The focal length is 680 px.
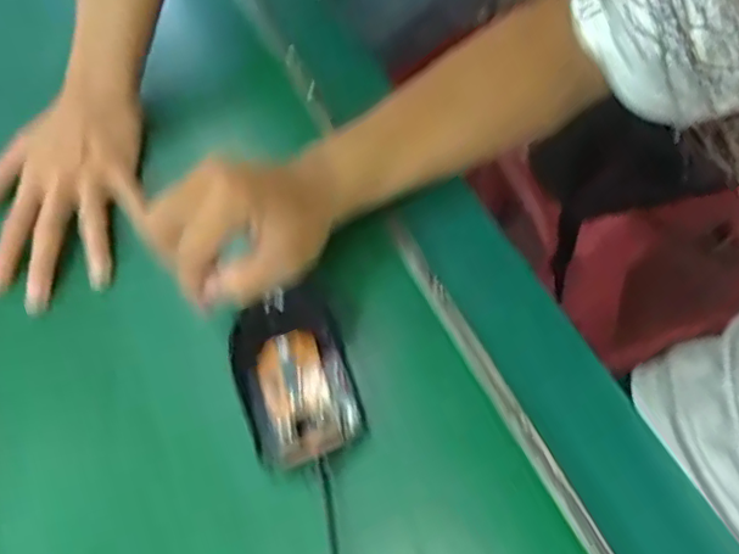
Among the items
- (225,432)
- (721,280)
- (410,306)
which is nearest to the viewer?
(410,306)

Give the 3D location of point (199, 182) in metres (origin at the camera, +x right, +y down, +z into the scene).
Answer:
(-0.089, -0.049, 0.358)

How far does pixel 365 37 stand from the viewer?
789 mm

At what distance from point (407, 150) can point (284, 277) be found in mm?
109

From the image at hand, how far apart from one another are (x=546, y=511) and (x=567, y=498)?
93 millimetres

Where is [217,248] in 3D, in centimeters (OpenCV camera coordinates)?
(-8.2, -1.5, 37.1)

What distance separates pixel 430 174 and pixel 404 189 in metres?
0.02

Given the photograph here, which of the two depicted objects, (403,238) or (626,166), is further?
(626,166)

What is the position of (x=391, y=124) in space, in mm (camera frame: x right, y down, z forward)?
(14, -94, 423)

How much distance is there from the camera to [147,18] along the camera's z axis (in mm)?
675

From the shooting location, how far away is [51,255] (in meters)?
0.47

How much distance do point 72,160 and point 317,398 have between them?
30.1 centimetres

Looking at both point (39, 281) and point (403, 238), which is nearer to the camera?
point (403, 238)

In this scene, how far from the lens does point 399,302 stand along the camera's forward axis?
441 mm

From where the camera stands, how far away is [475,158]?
0.44m

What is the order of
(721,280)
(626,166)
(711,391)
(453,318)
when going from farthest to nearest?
(721,280) > (626,166) > (711,391) > (453,318)

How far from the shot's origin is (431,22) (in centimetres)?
84.5

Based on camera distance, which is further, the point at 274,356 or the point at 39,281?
the point at 39,281

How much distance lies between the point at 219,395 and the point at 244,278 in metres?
0.27

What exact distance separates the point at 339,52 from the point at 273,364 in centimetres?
46.8

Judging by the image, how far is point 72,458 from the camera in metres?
0.57

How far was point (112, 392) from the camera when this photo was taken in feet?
1.87

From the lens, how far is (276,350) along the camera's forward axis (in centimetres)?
40.2
